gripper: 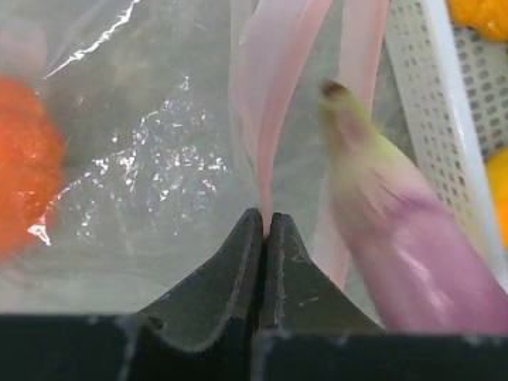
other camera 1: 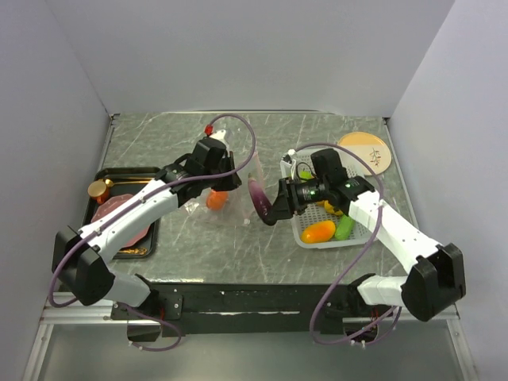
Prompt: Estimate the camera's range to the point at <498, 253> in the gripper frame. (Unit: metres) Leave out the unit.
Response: 0.301

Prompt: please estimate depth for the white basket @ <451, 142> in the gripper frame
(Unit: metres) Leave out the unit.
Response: 0.309

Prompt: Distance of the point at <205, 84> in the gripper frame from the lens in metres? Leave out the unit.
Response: 0.362

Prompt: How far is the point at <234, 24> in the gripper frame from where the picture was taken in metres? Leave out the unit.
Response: 0.359

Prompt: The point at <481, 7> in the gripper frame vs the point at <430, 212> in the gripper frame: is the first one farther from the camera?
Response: Yep.

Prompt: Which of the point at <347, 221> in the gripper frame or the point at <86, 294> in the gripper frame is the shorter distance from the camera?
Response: point at <347, 221> in the gripper frame

